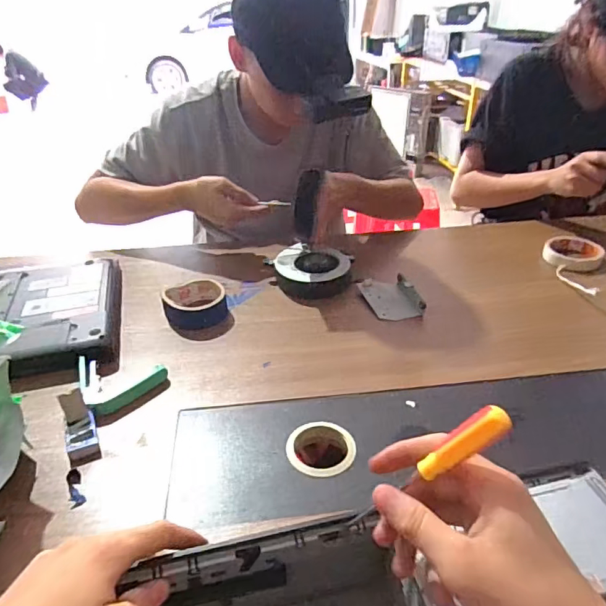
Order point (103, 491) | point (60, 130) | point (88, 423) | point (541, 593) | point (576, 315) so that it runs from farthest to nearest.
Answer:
point (60, 130), point (576, 315), point (88, 423), point (103, 491), point (541, 593)

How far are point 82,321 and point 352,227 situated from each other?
20.93 inches

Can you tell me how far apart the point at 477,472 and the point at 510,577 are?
0.052m

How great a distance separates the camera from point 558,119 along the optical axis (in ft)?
3.510

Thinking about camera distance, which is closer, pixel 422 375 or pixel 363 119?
pixel 422 375

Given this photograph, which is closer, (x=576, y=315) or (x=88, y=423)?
(x=88, y=423)

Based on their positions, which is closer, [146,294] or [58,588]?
[58,588]

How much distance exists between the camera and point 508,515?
0.816 ft

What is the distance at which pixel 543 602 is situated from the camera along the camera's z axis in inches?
8.79

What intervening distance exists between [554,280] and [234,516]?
0.621 metres

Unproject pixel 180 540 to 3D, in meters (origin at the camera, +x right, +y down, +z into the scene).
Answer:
(-0.078, 0.151, 0.313)

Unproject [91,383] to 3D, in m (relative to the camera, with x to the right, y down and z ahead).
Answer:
(-0.242, 0.092, 0.563)

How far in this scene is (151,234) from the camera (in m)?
1.112

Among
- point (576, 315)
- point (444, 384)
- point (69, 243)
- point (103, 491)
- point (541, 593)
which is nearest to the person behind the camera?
point (541, 593)

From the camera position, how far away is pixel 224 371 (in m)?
0.602

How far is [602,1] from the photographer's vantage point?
91.7 centimetres

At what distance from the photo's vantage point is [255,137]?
97.1 cm

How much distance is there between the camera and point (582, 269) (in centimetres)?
78.6

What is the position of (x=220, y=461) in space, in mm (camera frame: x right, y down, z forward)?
(-83, 160, 495)

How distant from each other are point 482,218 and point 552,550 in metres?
1.103

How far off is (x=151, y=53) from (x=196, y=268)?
1.482 ft

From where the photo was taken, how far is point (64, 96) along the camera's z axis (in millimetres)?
892

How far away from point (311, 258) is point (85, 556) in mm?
569
